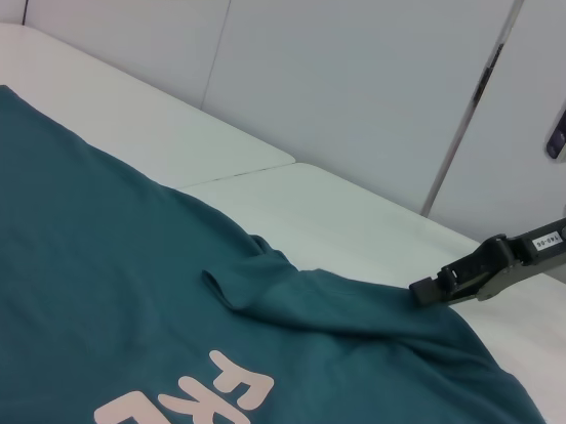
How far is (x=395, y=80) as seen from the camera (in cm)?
83.5

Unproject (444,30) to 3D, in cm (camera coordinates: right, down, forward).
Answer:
(20.4, -23.0, 79.7)

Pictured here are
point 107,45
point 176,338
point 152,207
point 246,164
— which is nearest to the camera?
point 176,338

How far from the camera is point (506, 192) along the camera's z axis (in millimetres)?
805

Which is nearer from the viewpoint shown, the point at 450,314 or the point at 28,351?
the point at 28,351

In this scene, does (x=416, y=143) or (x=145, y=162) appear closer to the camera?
(x=145, y=162)

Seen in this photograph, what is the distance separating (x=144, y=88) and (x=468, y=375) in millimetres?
707

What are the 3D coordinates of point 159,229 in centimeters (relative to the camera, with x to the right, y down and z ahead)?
(-10.6, 1.5, 53.4)

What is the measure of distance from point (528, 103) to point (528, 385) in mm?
395

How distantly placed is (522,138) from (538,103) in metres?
0.045

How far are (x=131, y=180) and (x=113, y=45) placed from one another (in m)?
0.514

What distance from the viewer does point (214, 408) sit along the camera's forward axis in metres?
0.355

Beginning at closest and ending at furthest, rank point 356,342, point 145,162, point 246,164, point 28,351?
1. point 28,351
2. point 356,342
3. point 145,162
4. point 246,164

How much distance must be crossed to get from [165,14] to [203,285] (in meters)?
0.635

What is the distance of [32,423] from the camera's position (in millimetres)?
302

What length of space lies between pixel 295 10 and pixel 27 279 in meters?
0.601

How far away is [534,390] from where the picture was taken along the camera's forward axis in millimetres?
502

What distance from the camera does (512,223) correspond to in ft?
2.656

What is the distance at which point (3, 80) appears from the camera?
0.787m

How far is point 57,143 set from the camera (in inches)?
25.05

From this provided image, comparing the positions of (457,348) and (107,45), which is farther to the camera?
(107,45)

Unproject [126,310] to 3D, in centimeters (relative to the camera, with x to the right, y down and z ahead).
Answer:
(-10.3, 6.5, 41.1)

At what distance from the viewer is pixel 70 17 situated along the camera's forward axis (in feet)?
3.478
